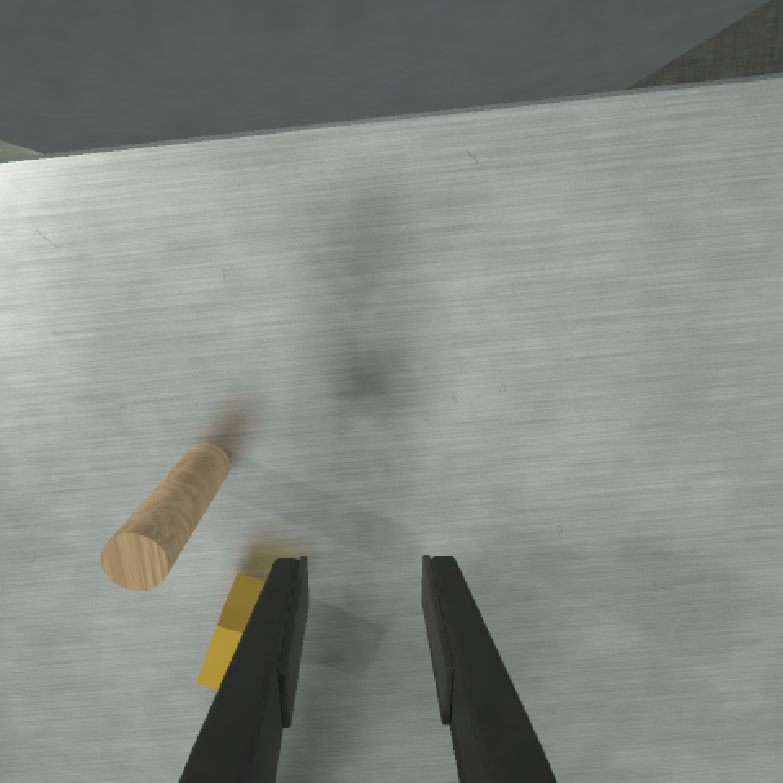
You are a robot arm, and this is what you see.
> State the lateral offset of the cylinder with respect to the gripper tips.
1: left by 61 mm
2: right by 61 mm
1
> What's the straight-line gap from fingertip to point column 309, row 741?
1: 178 mm
2: 249 mm
1
> how much to nudge the hand left or right for point column 214, row 145
1: right by 52 mm
2: left by 52 mm
2
> the move, not forward, that aims the claw at point column 367, row 330?
1: right by 1 mm, down by 56 mm
2: right by 1 mm, up by 56 mm
2
> Determine if the end effector, advanced 30 mm along its pointing direction, would still be short of the cylinder.
1: No
2: Yes
1
